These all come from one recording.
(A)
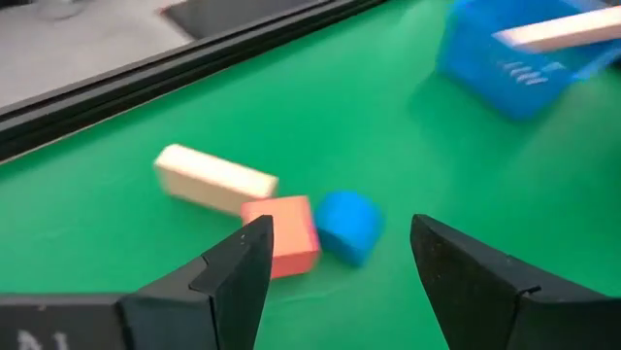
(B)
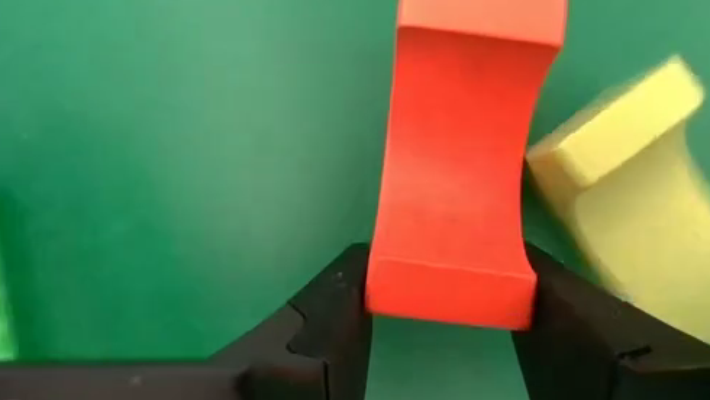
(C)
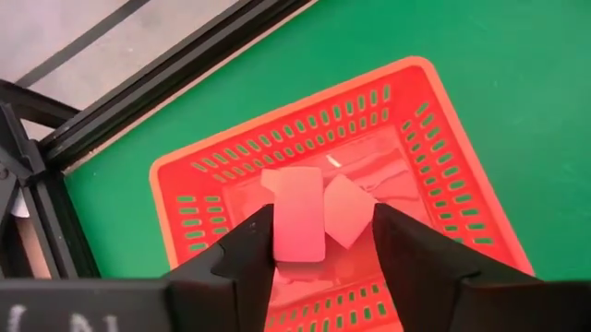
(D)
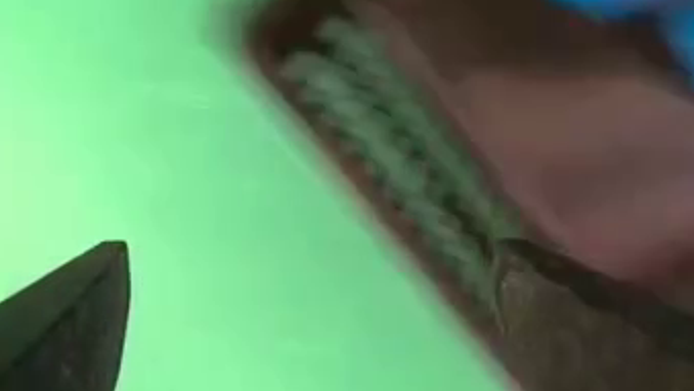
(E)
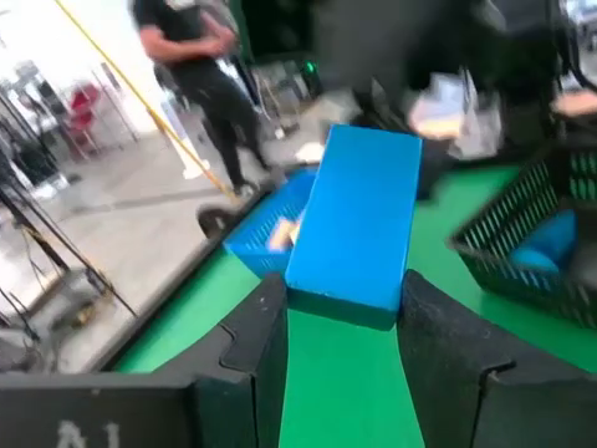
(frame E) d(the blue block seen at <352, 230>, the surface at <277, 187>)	50 centimeters
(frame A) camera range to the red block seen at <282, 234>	15 centimeters
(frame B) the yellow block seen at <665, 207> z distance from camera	10 centimeters
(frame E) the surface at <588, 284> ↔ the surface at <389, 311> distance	19 centimeters
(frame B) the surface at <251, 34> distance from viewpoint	12 centimeters
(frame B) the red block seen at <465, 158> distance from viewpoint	9 centimeters
